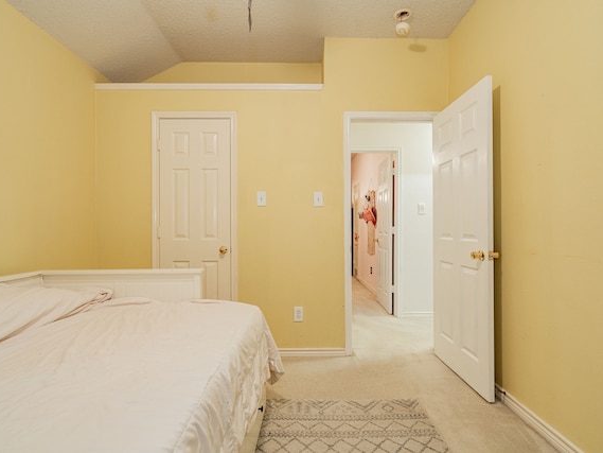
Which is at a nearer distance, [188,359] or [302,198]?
[188,359]

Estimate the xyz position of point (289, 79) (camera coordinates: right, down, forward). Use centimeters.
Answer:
(-11, -148, 303)

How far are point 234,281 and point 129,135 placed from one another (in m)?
1.57

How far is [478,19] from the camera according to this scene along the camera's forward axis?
2.12 metres

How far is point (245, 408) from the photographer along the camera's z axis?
43.8 inches

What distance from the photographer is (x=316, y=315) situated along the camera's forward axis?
2609 millimetres

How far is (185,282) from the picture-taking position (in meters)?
1.91

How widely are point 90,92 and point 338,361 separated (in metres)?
3.08

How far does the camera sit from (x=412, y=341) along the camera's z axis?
2879 mm

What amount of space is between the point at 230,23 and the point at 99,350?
97.6 inches

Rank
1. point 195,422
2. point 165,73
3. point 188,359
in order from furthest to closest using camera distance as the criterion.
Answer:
point 165,73 > point 188,359 > point 195,422

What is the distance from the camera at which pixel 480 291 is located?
1855mm

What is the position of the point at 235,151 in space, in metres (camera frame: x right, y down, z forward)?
(-0.57, -0.66, 2.64)

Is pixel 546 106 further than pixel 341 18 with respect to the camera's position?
No

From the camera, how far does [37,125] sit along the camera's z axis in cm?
211

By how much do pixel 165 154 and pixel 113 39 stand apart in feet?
3.06

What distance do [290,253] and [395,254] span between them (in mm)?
1680

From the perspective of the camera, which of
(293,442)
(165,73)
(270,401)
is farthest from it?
(165,73)

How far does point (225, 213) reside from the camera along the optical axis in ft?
8.69

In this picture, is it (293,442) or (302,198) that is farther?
(302,198)

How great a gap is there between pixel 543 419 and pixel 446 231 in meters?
1.23

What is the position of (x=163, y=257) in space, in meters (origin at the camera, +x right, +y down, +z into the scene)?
(-1.20, 0.27, 2.67)

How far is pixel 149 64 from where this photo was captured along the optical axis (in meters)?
2.84
